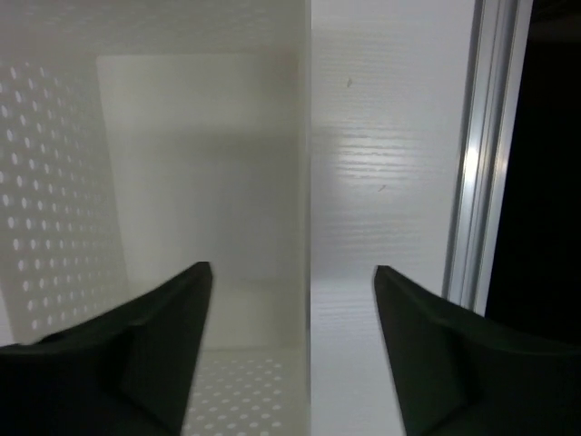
Question: If I'm looking through this camera, how far away is the surface at [50, 104] in metres?
Answer: 0.208 meters.

Question: How far away does the surface at [57, 135] sit from the point where this was shot in metres?
Answer: 0.213 meters.

Question: Find the distance between the surface at [462, 407] and the camera. Answer in metres.
Answer: 0.072 meters.

Question: Estimate depth: the surface at [27, 100]. Answer in metres.
Answer: 0.207 meters.

Question: how far the surface at [462, 407] from the surface at [27, 100]
Answer in metres.
Answer: 0.258 meters.

Question: How far do you reckon the surface at [369, 237] is from the surface at [74, 225] in metres?
Answer: 0.191 meters.

Question: Check whether the distance from the camera to the surface at [354, 238] exceeds 0.47 meters. Yes or no?
Answer: No.

